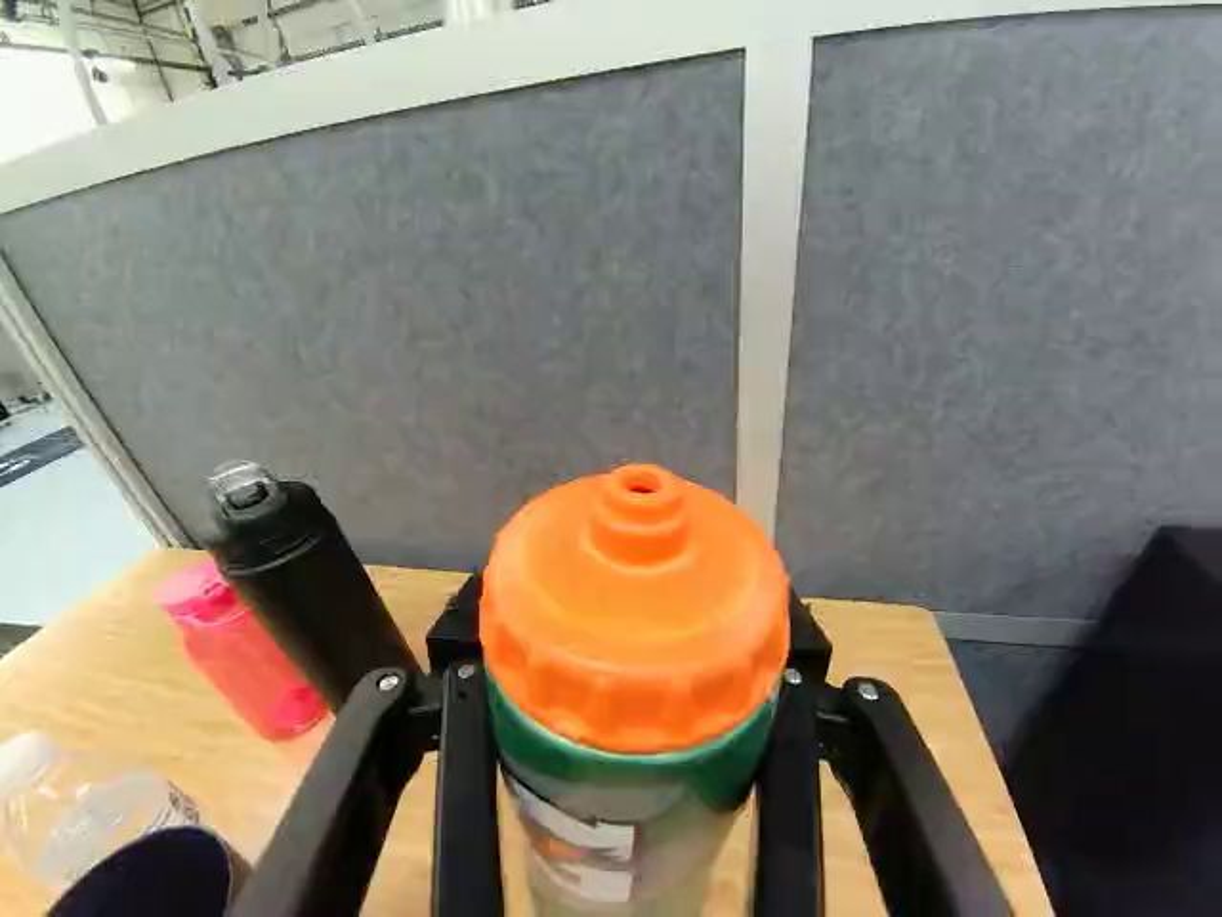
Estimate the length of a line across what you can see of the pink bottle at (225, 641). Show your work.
Actual size ≈ 17.7 cm
Edge pixels: (172, 577), (302, 735)
Size in the image = √((302 - 172)² + (735 - 577)²) = 205 px
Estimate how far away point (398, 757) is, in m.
0.113
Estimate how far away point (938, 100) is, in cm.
28.1
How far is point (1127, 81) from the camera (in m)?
0.255
